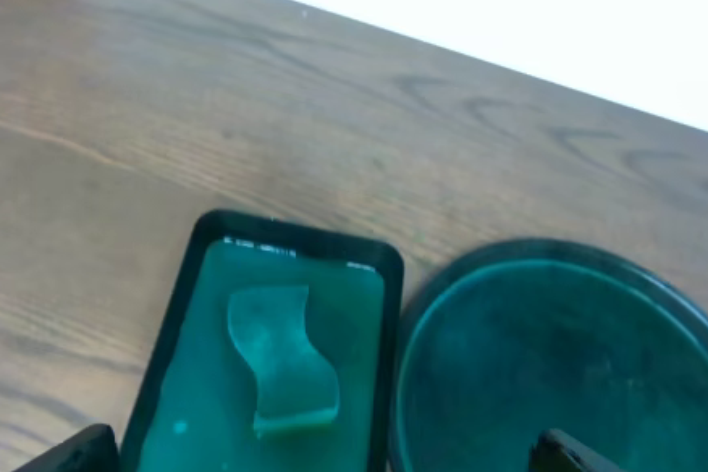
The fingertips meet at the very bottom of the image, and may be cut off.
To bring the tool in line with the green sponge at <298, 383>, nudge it left.
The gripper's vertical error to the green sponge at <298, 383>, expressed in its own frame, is 190mm down.
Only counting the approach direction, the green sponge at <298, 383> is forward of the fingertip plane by 259mm.
